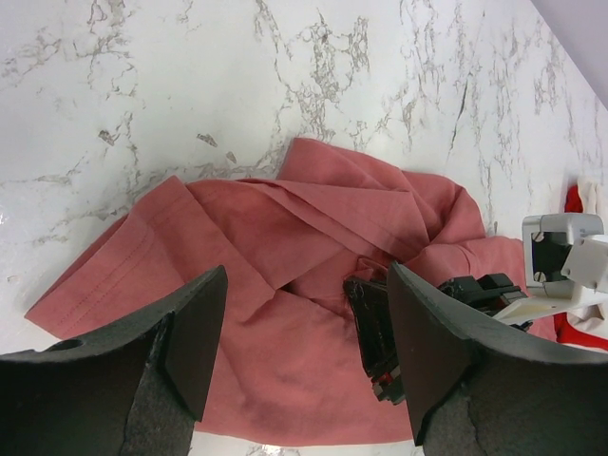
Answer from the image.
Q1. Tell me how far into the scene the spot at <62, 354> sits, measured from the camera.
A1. 6.5 centimeters

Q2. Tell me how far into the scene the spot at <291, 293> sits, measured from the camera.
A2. 27.7 centimeters

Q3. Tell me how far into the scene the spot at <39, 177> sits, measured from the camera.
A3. 20.4 centimeters

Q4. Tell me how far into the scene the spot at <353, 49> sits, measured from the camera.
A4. 32.9 centimeters

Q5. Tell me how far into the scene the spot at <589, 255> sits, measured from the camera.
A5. 16.4 centimeters

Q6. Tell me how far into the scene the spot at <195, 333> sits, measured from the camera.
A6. 10.8 centimeters

